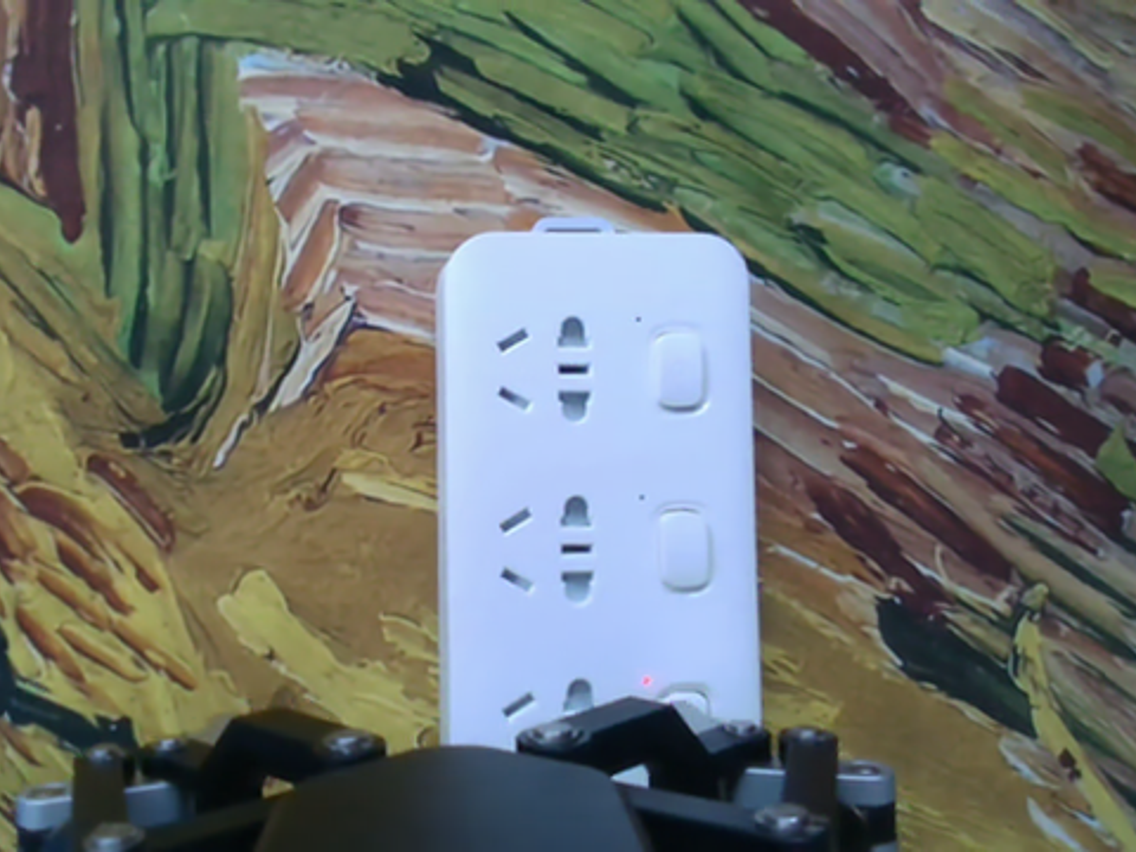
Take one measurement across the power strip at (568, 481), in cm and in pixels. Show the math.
Actual span ≈ 7.3 cm
Opposite edges: (439, 484), (753, 478)
Span in pixels = √((753 − 439)² + (484 − 478)²) = 314 px
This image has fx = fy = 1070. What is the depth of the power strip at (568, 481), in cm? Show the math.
Distance from the camera = focal length × actual span / span in pixels = 1070 × 7.3 / 314 = 24.9 cm
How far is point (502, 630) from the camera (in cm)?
24.1
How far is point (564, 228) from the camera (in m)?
0.27
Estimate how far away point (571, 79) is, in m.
0.28
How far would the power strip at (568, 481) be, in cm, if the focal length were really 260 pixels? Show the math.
Distance from the camera = focal length × actual span / span in pixels = 260 × 7.3 / 314 = 6.0 cm
